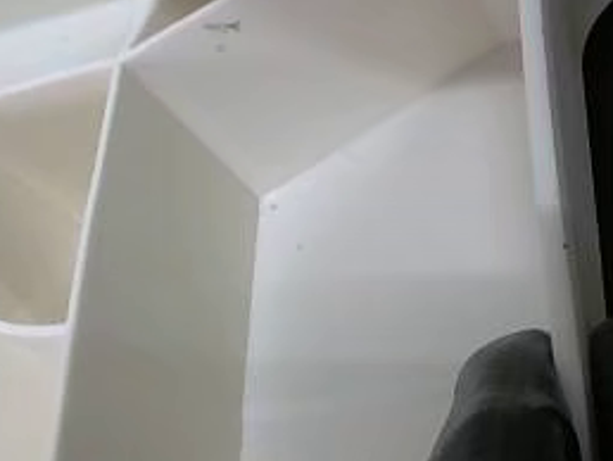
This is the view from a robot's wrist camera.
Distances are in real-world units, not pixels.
(1) Pixel (215, 455) is how far from pixel (188, 70)? No need to be exact. Write numbers in words.
Solution: two inches
(2) Depth to pixel (317, 143), please. No need to be exact. Write numbers in words.
Solution: seven inches
(3) Do you think pixel (585, 279) or pixel (188, 70) is closer to the camera?
Solution: pixel (585, 279)
(4) Work out how far pixel (409, 186) is from the camera's viewpoint. No need to be exact. Write numbers in words.
Solution: six inches
(5) Where along the depth axis is pixel (257, 360), counting from the camera? No need to be exact. Write numbers in words.
Solution: six inches
